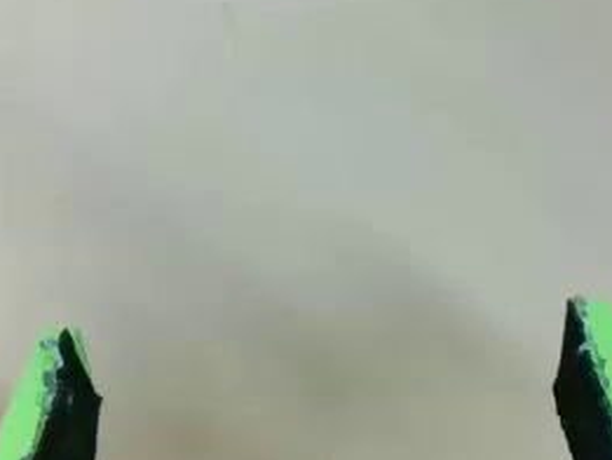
<question>Is point [298, 231] nearer than 200 mm to the camera or not? Answer yes or no.</question>
<answer>No</answer>
<question>Distance of point [10, 219] from the lens?</question>
<answer>236 mm</answer>
<question>How much distance separates the camera from point [531, 362]?</question>
<answer>259 mm</answer>
<question>What's the range from the camera to point [378, 266]?</question>
<answer>252 mm</answer>
<question>What's the z-distance of point [420, 97] from the camera?</question>
<answer>254 mm</answer>
<question>What distance is point [582, 109] from the camera at?</question>
<answer>263 mm</answer>
